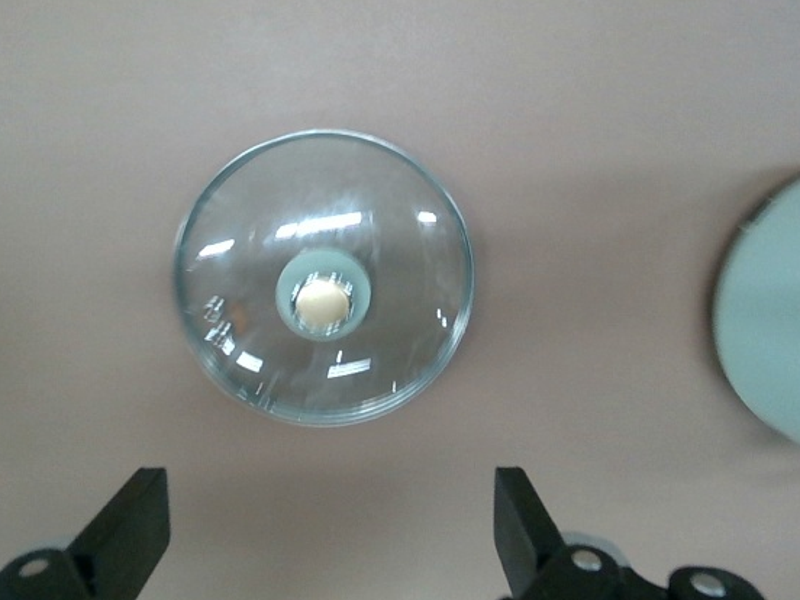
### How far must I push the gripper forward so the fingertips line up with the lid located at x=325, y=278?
27.3 cm

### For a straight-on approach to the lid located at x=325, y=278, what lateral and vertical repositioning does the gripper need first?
left 2.3 cm, then up 3.0 cm

